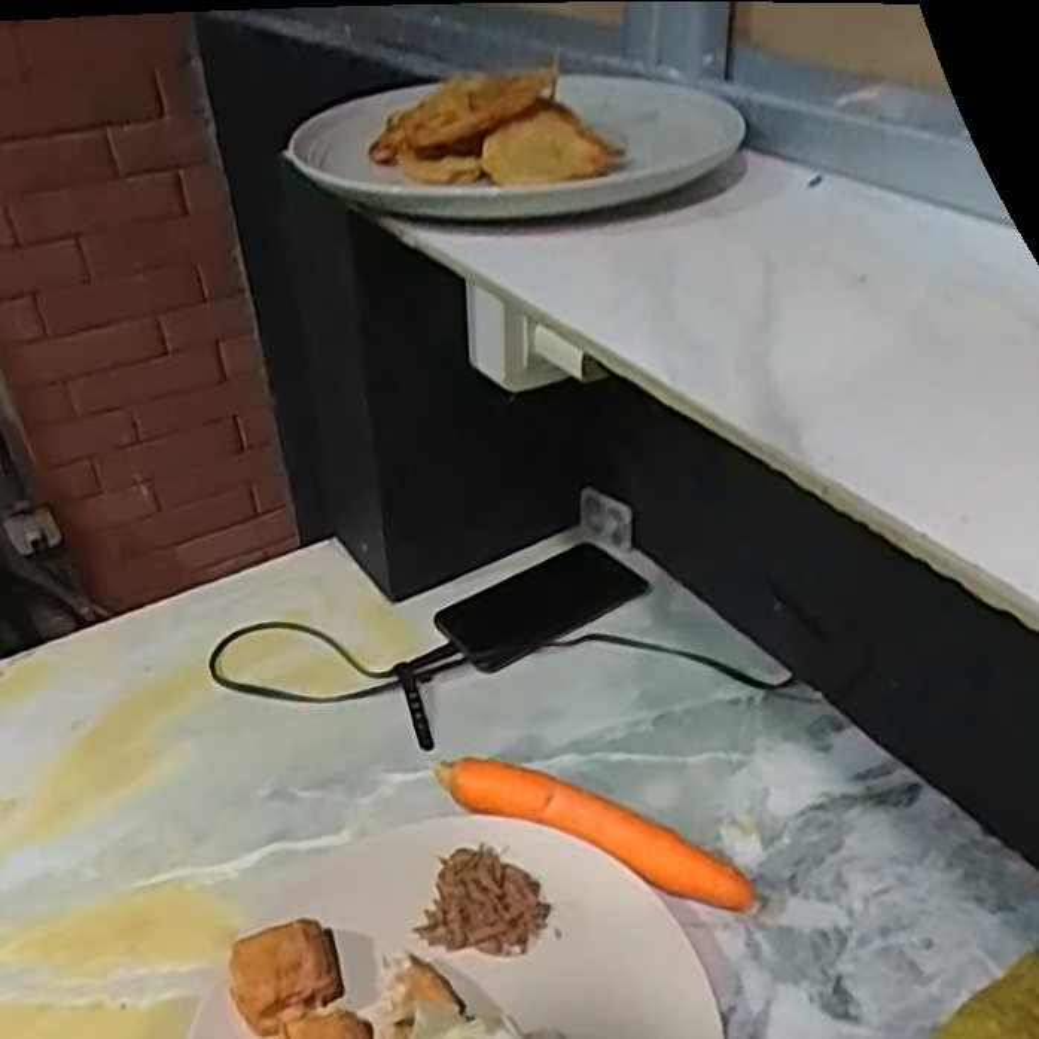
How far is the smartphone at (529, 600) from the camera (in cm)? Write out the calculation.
Edges: (455, 647), (624, 564)
Real size across the view ≈ 14.4 cm
Size in pixels = sqrt((624 - 455)^2 + (647 - 564)^2) = 188 px
Focal length ≈ 970 px
Depth = focal length * real size / size in pixels = 970 * 14.4 / 188 = 74.3 cm
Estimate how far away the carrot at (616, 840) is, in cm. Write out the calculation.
Edges: (438, 764), (754, 897)
Real size across the view ≈ 19.9 cm
Size in pixels = sqrt((754 - 438)^2 + (897 - 764)^2) = 343 px
Depth = focal length * real size / size in pixels = 970 * 19.9 / 343 = 56.3 cm
